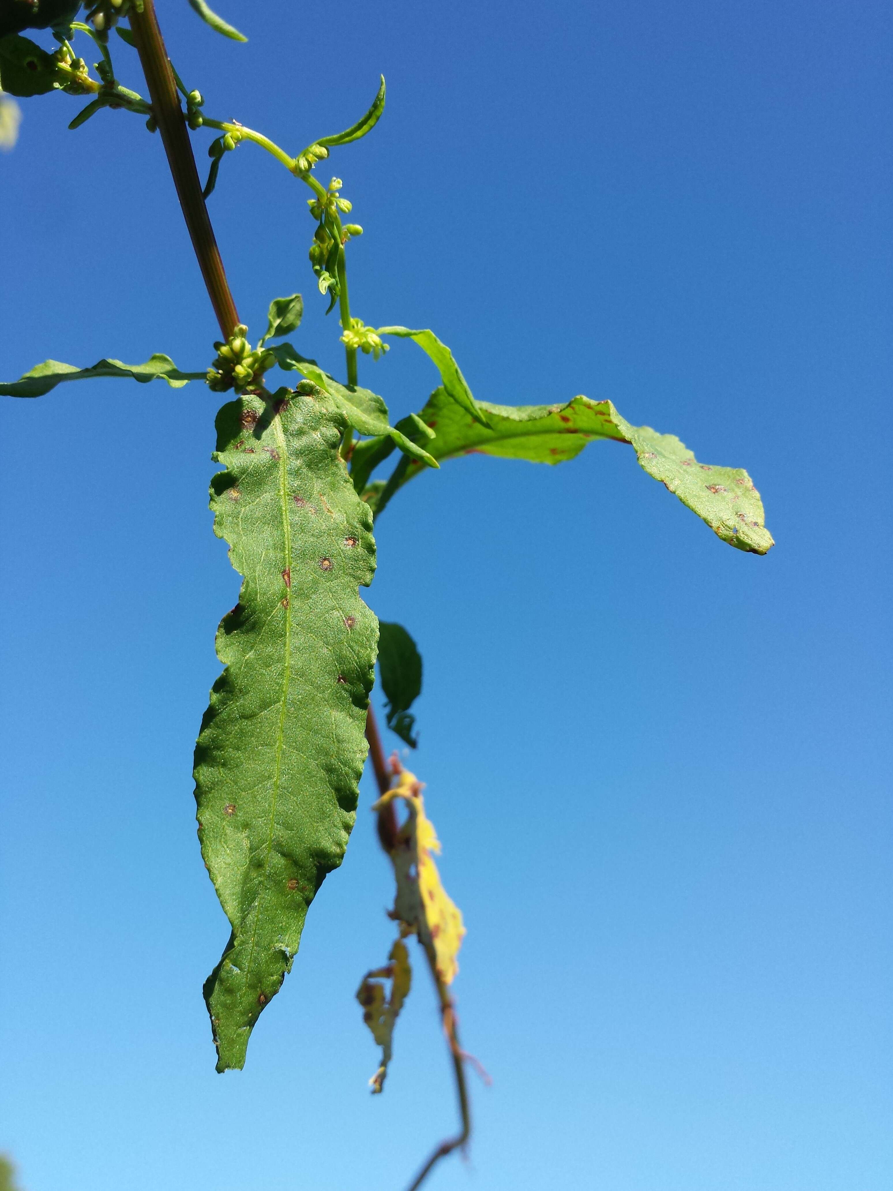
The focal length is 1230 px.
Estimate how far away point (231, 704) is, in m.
0.156
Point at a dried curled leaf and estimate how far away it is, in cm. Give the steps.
Position in the image: (423, 881)
Edge pixels: (399, 772), (447, 984)
Span in pixels = √((447 − 399)² + (984 − 772)²) = 217 px
Physical span ≈ 4.0 cm
Depth = focal length × physical span ÷ span in pixels = 1230 × 4.0 ÷ 217 = 22.7 cm
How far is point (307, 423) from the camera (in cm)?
17.1
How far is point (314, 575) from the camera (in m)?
0.163
